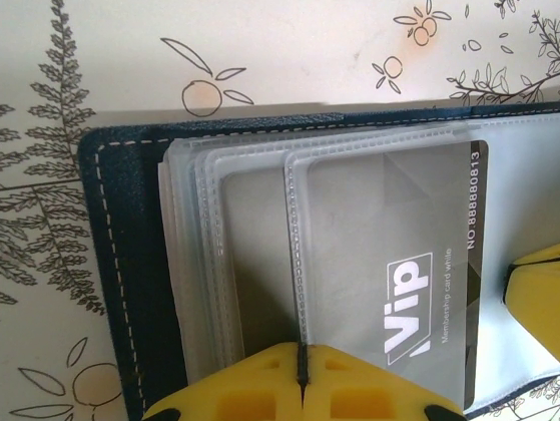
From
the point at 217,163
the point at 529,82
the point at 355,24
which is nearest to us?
the point at 217,163

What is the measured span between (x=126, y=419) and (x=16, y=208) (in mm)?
52

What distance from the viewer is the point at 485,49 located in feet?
0.380

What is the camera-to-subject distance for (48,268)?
0.259ft

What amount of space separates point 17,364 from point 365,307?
7.7 cm

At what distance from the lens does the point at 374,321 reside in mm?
99

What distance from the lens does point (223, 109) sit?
0.088 meters

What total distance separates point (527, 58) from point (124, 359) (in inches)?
5.70

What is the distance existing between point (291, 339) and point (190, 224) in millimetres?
37

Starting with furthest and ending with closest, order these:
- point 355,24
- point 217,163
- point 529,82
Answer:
point 529,82, point 355,24, point 217,163

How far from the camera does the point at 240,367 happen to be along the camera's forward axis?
78mm

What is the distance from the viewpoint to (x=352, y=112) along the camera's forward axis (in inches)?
3.94

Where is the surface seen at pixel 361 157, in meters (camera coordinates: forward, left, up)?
(0.089, -0.019, 0.012)

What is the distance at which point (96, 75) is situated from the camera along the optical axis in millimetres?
78

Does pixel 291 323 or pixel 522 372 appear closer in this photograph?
pixel 291 323

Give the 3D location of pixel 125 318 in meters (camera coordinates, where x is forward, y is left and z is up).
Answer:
(0.082, 0.032, -0.023)

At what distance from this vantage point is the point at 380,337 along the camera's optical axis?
0.332ft

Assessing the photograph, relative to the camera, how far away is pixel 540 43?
12.5 cm

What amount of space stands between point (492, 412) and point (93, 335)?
0.143m

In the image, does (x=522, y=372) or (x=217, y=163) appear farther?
(x=522, y=372)

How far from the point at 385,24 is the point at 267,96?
1.51 inches

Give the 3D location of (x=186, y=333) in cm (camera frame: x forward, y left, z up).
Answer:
(8.3, 2.0, -2.6)
